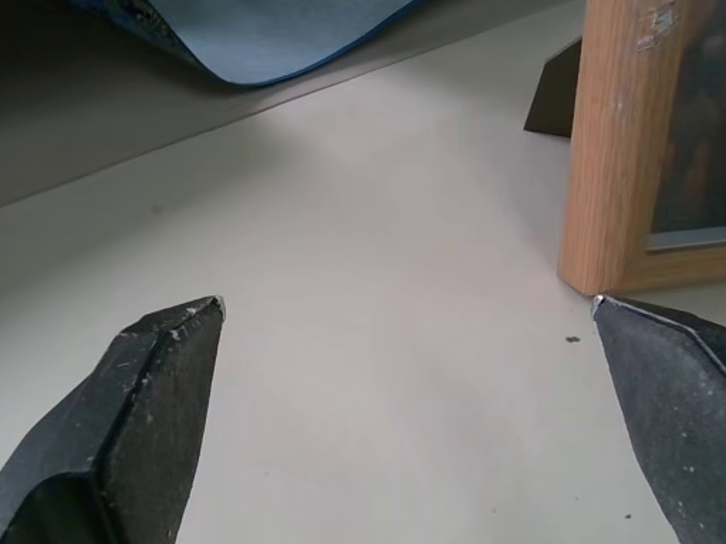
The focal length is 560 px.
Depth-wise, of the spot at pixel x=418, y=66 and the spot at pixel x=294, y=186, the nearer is the spot at pixel x=294, y=186.
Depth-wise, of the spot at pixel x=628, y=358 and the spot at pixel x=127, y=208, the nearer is the spot at pixel x=628, y=358.
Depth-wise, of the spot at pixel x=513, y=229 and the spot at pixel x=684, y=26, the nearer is the spot at pixel x=684, y=26.
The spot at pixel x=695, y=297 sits 20.0 cm from the camera.
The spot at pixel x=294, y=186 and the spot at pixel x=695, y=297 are 15.7 cm apart.
